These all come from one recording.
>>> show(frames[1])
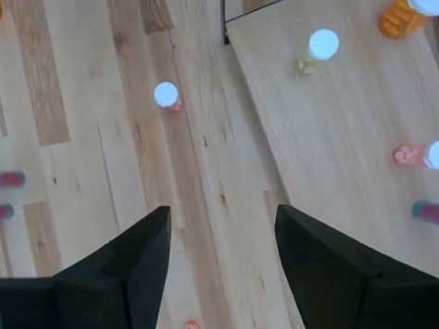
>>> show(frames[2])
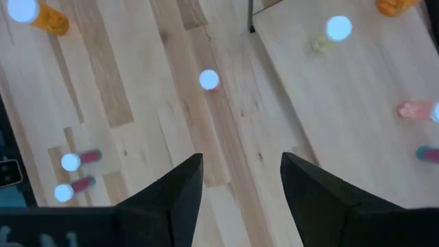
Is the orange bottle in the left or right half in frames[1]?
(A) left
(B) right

(B) right

